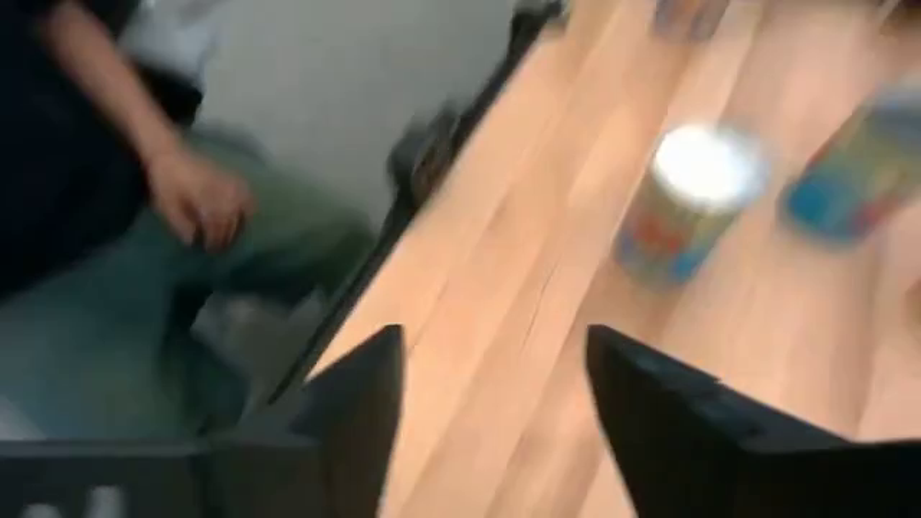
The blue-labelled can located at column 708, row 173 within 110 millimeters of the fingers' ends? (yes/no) no
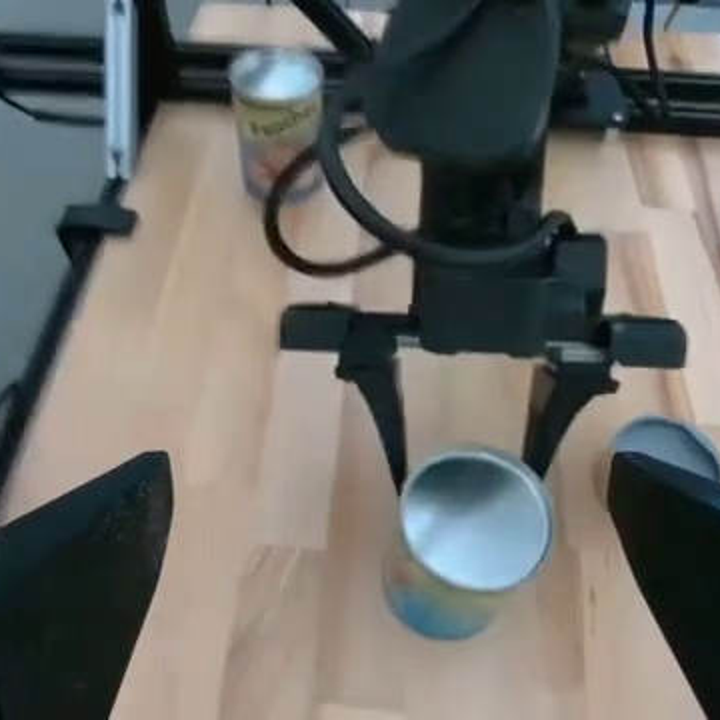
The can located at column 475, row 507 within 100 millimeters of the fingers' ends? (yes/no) no
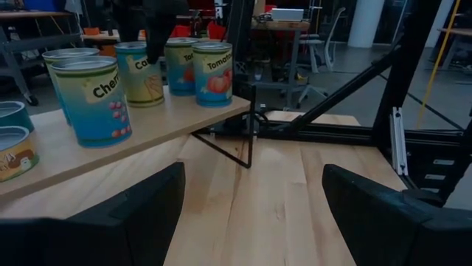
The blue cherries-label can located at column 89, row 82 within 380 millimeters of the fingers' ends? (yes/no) yes
